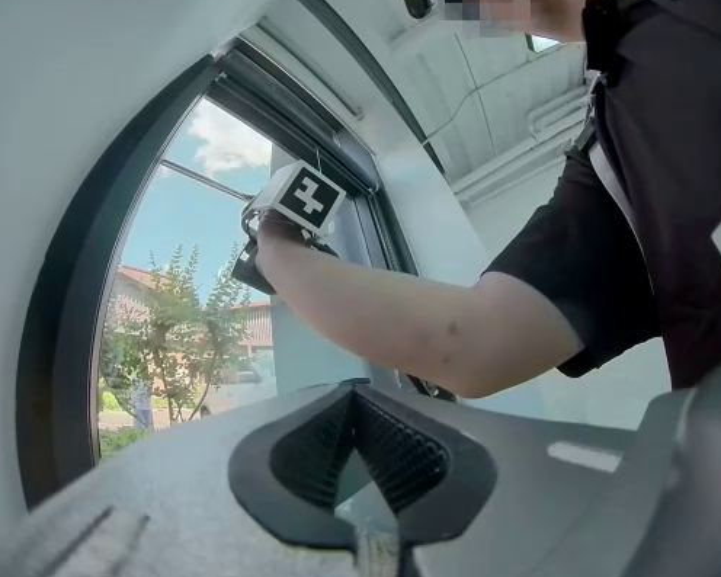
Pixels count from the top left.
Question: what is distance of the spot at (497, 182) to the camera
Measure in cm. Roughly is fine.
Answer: Estimated at 185 centimeters.

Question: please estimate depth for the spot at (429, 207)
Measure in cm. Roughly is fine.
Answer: Roughly 75 centimeters from the viewpoint.

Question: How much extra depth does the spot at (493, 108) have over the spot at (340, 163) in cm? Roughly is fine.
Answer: Depth difference is 76 centimeters.

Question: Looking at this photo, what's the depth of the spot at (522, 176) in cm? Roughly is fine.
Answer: Its depth is about 182 centimeters.

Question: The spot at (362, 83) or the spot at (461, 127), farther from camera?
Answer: It would be the spot at (461, 127).

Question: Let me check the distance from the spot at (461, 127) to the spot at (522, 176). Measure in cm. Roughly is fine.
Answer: They're about 84 centimeters apart.

